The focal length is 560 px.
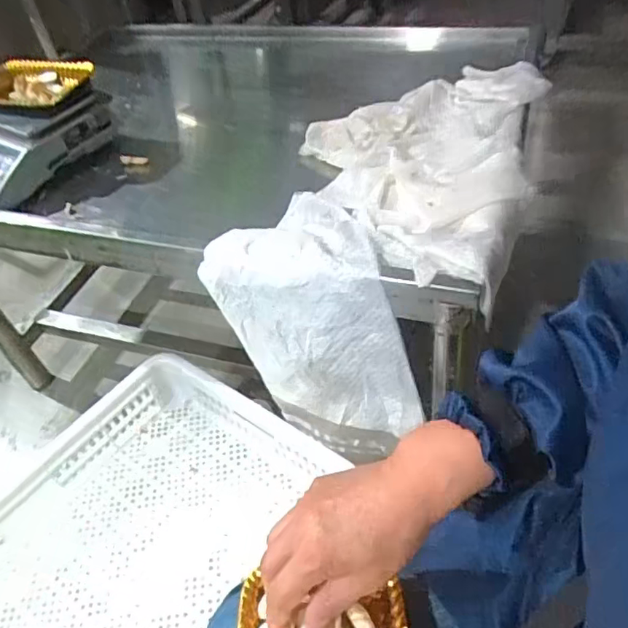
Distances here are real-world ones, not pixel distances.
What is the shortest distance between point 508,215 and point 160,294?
0.846 meters

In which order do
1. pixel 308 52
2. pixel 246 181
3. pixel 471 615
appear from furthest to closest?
pixel 308 52 > pixel 246 181 > pixel 471 615

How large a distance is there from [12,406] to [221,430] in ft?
1.912

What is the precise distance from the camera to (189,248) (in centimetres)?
68.1

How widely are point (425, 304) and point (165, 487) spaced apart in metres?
0.479

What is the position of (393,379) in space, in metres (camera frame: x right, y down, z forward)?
(0.104, 0.087, 0.725)

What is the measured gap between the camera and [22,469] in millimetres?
1076

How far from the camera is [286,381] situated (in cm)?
76.8

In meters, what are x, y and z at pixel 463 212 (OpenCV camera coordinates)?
(0.174, -0.117, 0.651)

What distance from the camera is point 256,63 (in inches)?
45.18

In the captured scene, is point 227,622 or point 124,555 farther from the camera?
point 124,555

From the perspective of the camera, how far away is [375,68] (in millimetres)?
940

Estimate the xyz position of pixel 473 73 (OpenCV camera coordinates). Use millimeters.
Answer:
(234, -352, 831)

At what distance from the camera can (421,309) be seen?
0.611 m

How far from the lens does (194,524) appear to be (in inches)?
30.46

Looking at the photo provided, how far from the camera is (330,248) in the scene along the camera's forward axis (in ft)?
2.120

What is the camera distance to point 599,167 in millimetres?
1445

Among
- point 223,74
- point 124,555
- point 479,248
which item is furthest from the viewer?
point 223,74

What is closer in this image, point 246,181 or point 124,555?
point 124,555

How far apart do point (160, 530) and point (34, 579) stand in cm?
17.4

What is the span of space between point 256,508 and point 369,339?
0.301 meters

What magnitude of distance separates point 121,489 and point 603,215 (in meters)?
1.230
